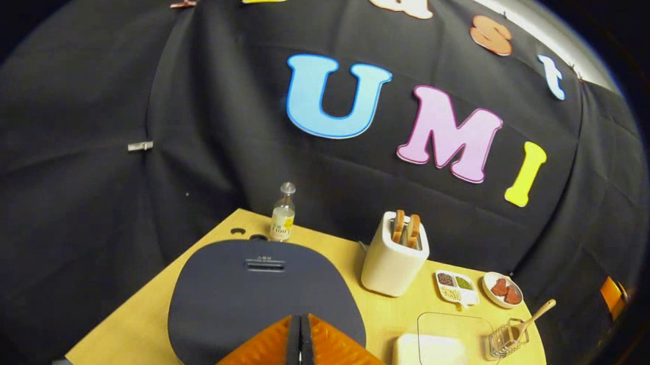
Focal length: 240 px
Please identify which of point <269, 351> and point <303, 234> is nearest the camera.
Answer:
Point <269, 351> is nearer.
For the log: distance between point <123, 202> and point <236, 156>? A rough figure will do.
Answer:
Looks like 0.49 meters.
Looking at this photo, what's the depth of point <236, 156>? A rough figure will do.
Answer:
Approximately 0.79 meters.
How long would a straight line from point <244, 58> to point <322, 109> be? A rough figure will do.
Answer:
Best guess: 0.37 meters.
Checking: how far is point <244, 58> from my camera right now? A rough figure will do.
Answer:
About 0.71 meters from the camera.
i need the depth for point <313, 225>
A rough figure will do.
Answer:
Around 0.84 meters.
